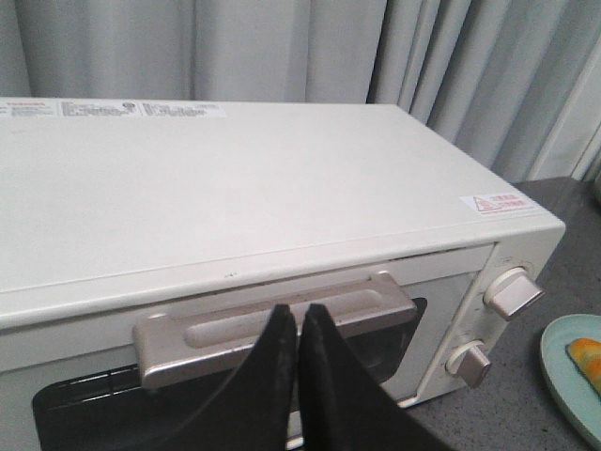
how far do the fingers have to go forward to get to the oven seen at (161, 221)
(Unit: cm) about 11.9 centimetres
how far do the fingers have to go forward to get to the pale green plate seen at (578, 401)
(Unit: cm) about 23.7 centimetres
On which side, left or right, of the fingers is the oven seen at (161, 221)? left
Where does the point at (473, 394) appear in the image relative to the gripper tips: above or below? below
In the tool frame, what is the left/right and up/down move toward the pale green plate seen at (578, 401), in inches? right 10.2 inches / down 9.6 inches
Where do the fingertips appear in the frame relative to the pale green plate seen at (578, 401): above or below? above
